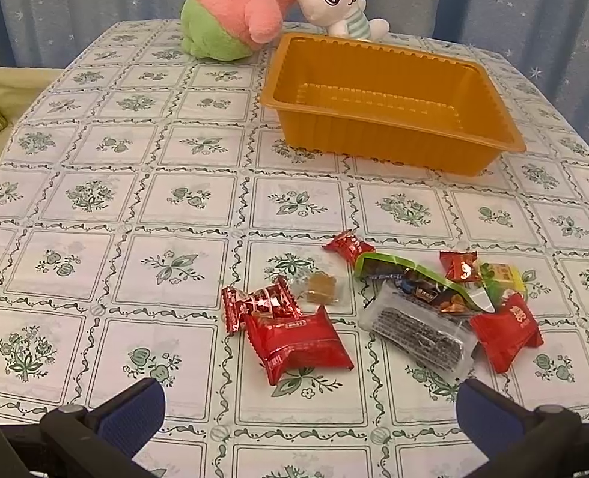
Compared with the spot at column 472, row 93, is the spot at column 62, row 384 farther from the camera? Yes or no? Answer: No
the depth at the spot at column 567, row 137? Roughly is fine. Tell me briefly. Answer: It's roughly 57 cm from the lens.
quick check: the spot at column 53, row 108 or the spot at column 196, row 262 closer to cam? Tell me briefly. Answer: The closer one is the spot at column 196, row 262.
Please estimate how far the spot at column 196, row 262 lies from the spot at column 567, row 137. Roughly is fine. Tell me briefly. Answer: They're about 55 cm apart.
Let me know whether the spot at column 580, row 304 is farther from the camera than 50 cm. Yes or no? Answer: No
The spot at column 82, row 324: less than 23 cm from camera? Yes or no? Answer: No
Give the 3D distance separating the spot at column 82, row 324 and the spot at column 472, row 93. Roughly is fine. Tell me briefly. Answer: The distance is about 51 cm.
